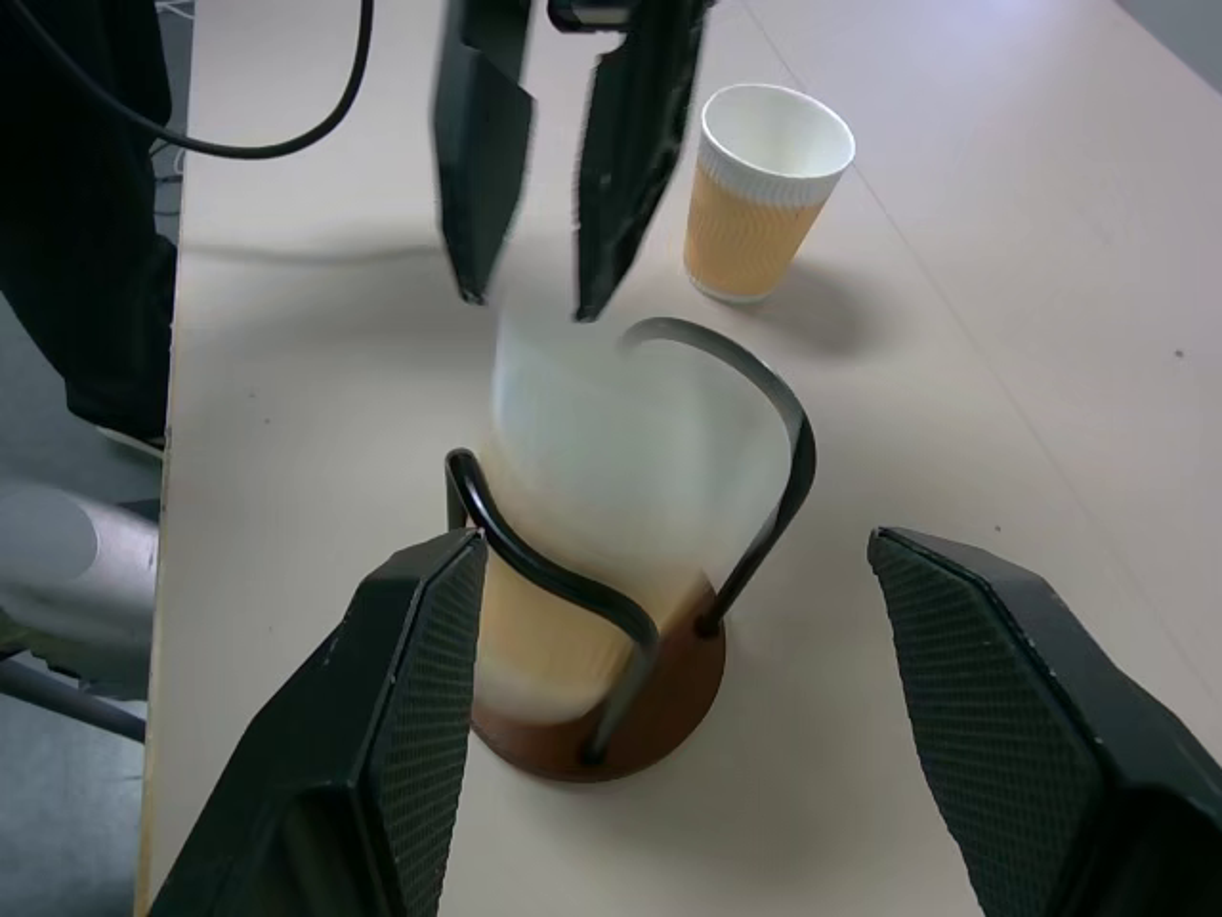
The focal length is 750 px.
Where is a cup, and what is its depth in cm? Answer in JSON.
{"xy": [778, 148], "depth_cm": 36.5}
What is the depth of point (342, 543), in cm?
28.5
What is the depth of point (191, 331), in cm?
32.8
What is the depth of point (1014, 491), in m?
0.341
